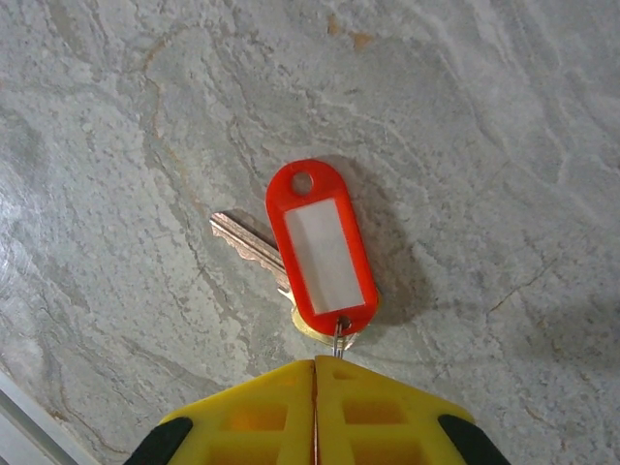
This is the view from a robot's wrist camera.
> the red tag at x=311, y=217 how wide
about 2.2 centimetres
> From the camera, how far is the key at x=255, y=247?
about 10.8 centimetres
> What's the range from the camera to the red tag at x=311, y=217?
about 10.2 centimetres
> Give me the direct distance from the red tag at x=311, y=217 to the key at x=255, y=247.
about 1.9 centimetres
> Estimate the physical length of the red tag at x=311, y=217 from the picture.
about 4.9 centimetres
